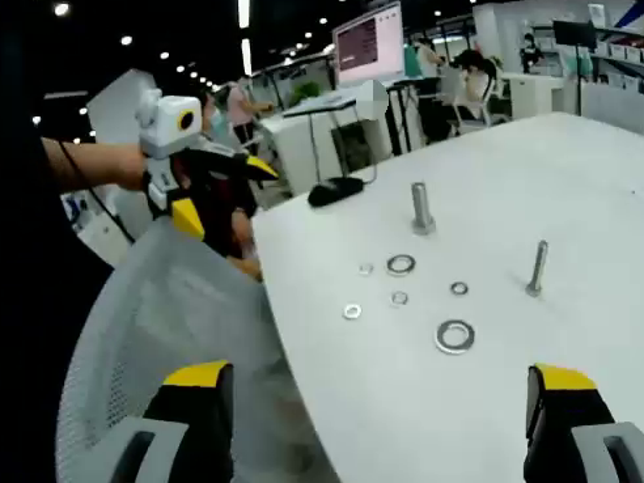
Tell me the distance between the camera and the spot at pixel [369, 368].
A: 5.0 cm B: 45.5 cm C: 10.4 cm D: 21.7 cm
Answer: D
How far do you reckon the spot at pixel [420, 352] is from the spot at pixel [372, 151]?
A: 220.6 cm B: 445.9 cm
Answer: A
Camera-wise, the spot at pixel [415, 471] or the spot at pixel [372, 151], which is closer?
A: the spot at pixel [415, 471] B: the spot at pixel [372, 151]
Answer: A
